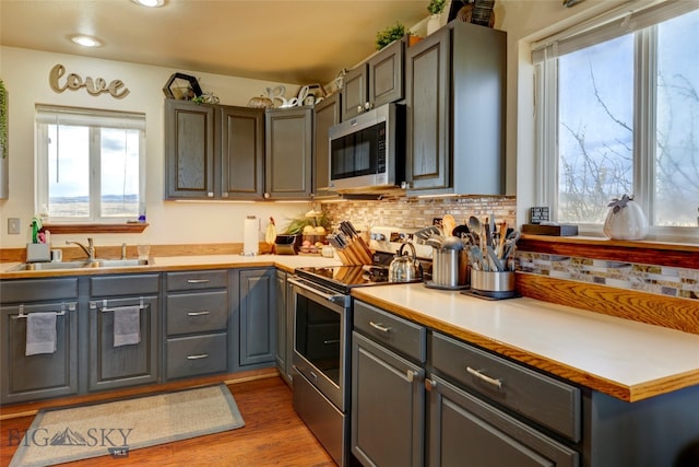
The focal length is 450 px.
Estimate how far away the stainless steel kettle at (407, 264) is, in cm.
229.9
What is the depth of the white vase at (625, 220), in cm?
156.2
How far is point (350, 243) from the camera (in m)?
2.94
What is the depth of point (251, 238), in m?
3.63
